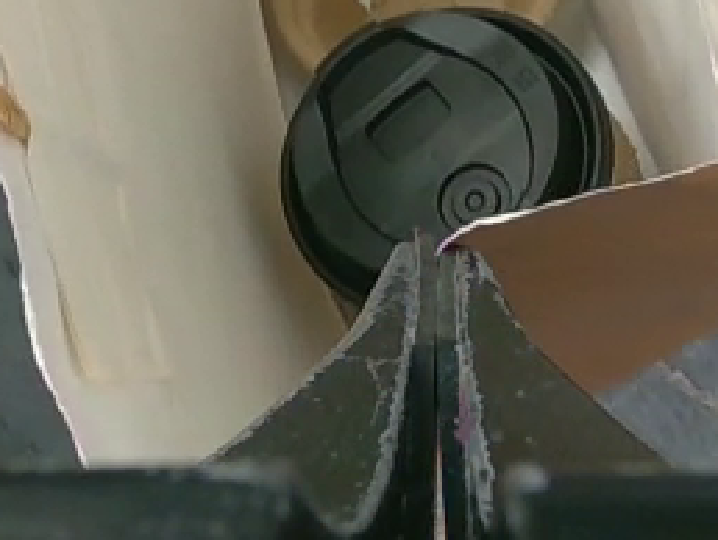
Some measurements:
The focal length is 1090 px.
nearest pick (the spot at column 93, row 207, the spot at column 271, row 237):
spot at column 93, row 207
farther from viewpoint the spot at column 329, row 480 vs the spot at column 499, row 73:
spot at column 499, row 73
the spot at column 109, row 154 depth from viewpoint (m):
0.227
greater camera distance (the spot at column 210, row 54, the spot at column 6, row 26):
spot at column 210, row 54
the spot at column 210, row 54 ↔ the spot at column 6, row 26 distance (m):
0.115
